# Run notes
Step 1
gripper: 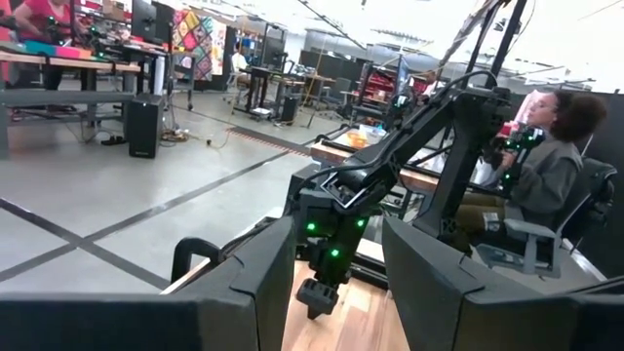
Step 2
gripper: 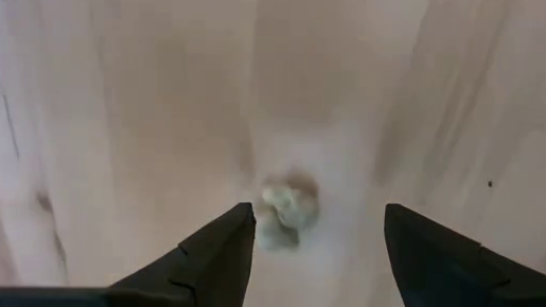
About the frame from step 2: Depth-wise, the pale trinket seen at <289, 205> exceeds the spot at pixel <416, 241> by 0.04m.
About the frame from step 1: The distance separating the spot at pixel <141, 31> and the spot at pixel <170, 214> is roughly 2.46m.
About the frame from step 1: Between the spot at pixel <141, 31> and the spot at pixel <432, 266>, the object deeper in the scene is the spot at pixel <141, 31>.
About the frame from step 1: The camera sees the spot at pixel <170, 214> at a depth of 2.37m.
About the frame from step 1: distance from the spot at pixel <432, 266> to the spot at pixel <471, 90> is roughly 0.49m
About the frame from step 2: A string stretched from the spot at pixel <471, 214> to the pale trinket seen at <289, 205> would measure 0.07m.
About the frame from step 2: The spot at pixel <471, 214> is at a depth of 0.12m.
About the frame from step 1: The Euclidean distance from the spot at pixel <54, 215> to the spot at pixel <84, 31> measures 2.15m.
